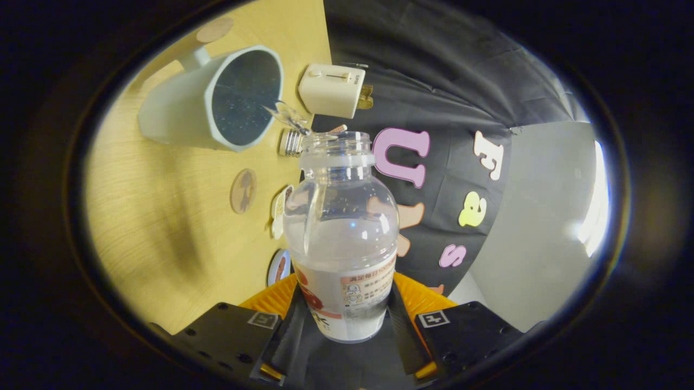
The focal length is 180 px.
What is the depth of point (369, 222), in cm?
8.5
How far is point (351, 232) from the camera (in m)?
0.08
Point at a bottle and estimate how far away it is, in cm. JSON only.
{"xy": [340, 207], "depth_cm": 8.5}
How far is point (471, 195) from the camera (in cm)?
93.9
